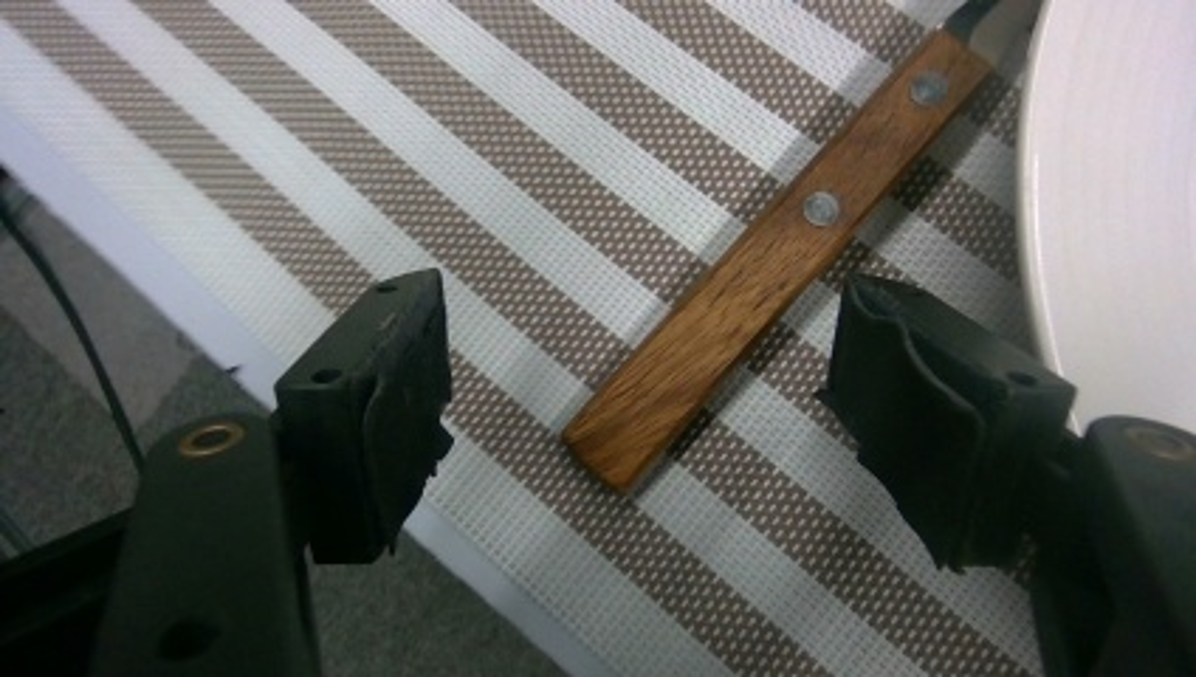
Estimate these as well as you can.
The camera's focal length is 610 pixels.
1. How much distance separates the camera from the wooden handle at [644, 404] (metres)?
0.102 m
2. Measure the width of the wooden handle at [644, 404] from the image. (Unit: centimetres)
1.3 cm
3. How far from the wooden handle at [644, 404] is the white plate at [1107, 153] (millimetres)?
78 mm
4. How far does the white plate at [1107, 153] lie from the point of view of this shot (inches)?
3.5 in
